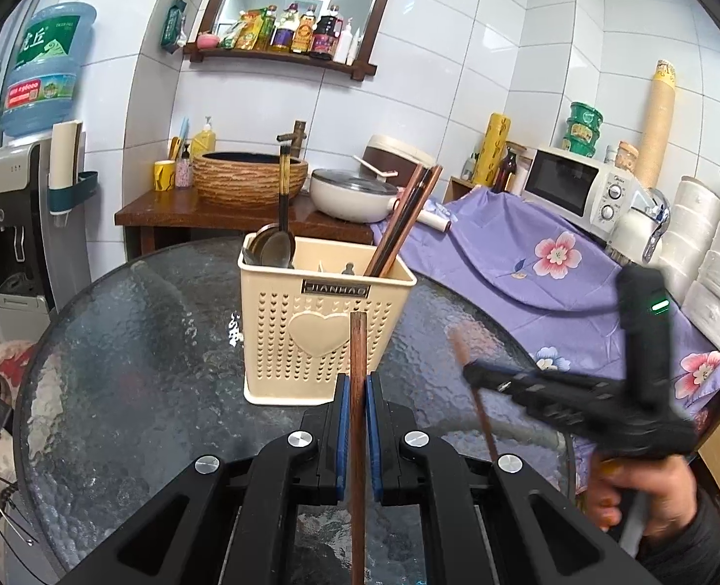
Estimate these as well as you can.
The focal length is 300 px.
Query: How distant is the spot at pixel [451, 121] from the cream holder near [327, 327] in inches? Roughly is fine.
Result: 53 inches
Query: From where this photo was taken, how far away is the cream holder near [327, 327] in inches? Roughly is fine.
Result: 10 inches
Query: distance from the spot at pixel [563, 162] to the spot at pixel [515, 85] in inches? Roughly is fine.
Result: 25 inches
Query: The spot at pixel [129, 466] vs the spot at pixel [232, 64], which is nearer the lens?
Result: the spot at pixel [129, 466]
